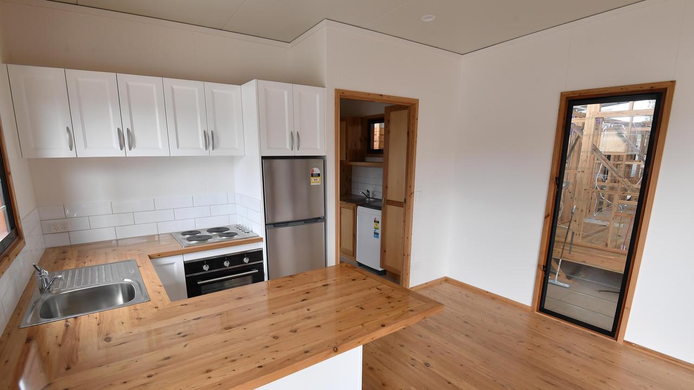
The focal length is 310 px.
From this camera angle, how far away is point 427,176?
3.66m

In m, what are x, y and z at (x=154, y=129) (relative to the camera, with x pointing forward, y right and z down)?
(2.46, -1.54, -0.52)

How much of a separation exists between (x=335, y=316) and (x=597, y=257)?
2781mm

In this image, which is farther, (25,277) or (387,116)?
(387,116)

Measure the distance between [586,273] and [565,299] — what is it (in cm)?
34

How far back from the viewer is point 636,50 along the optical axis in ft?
8.14

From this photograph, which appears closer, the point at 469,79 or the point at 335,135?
the point at 335,135

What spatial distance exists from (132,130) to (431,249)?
131 inches

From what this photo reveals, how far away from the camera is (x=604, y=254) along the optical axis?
283cm

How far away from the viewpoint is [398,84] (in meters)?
3.26

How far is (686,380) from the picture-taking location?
2.31 meters

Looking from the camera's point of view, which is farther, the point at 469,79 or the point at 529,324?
the point at 469,79

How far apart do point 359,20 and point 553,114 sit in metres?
2.05

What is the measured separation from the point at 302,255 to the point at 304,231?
0.77 ft

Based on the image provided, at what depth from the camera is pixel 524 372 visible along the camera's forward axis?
2.40 metres

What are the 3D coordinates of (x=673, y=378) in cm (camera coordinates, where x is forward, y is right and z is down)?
(233, 247, 139)

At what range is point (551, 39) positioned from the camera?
2.93 meters

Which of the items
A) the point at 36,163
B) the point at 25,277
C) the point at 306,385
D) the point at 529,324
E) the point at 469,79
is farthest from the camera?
the point at 469,79

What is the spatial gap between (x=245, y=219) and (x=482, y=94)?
2.96 meters

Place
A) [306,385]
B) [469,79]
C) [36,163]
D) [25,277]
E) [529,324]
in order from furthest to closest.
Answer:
1. [469,79]
2. [529,324]
3. [36,163]
4. [25,277]
5. [306,385]

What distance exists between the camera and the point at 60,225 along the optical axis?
250 centimetres

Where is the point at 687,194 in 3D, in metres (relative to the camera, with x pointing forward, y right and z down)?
(2.34, 2.59, 0.00)

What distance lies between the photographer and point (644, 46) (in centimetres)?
244
